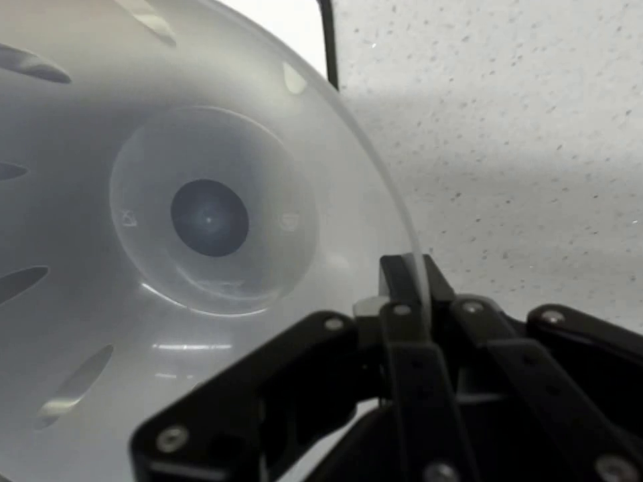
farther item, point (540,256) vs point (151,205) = Point (540,256).
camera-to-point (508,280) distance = 33cm.
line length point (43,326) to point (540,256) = 28cm.
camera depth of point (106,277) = 24cm.
